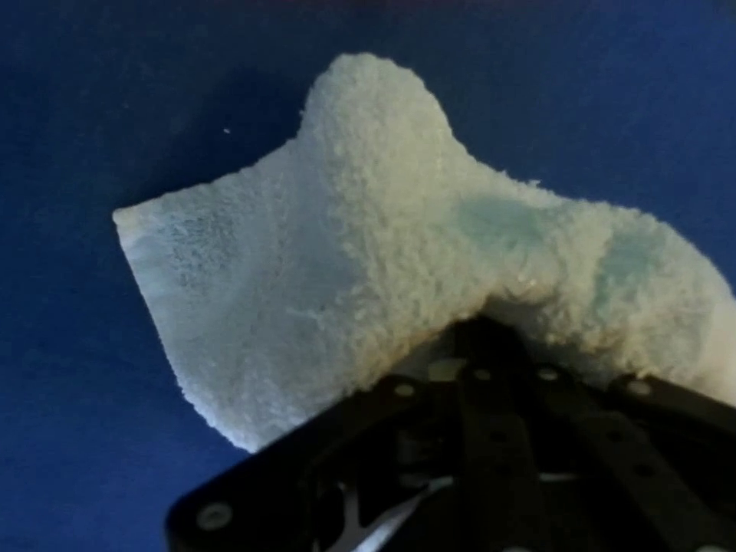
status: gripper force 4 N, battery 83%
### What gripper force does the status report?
4 N

### For this image, determine the depth of the spot at x=104, y=213.
The spot at x=104, y=213 has a depth from the camera of 7.7 in.

### Tell me how far into the scene the point at x=379, y=254 sits, measured from the camera.
Along the camera's viewing axis, the point at x=379, y=254 is 5.4 in out.

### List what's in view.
A white fuzzy cloth with pale blue-green patches, a black gripper with visible screws, and a blue surface.

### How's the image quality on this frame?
It's a bit soft and dim, with the gripper area very dark, but the main shapes are still clear.

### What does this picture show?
A black gripper is at a bunched-up, off-white terry-like cloth over a plain blue background.

